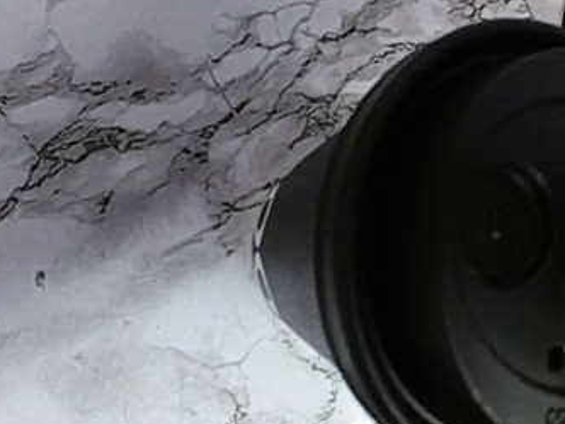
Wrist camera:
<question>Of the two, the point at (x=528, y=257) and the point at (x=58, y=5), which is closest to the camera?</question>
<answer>The point at (x=528, y=257)</answer>
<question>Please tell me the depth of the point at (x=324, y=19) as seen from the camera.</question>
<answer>~20.4cm</answer>
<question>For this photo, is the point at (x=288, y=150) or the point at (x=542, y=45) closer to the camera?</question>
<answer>The point at (x=542, y=45)</answer>
